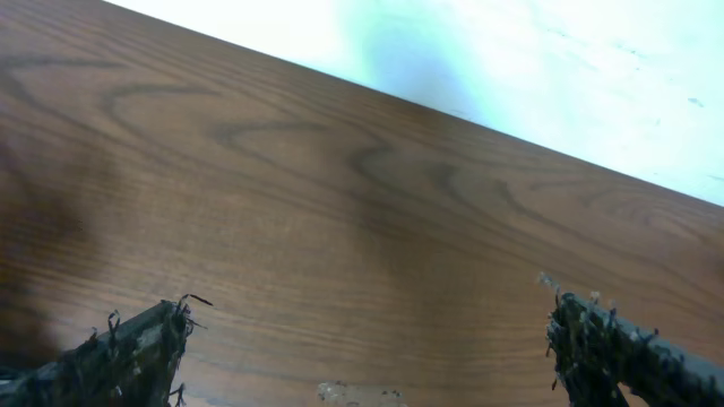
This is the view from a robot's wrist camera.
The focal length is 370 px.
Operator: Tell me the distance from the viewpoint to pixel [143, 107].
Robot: roughly 34.5 centimeters
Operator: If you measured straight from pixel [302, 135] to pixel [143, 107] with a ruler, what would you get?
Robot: roughly 15.1 centimeters
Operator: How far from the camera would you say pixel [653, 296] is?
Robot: roughly 42.3 centimeters
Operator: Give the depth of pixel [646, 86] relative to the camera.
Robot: roughly 33.6 centimeters
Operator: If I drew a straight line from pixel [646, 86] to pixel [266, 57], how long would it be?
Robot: roughly 37.4 centimeters
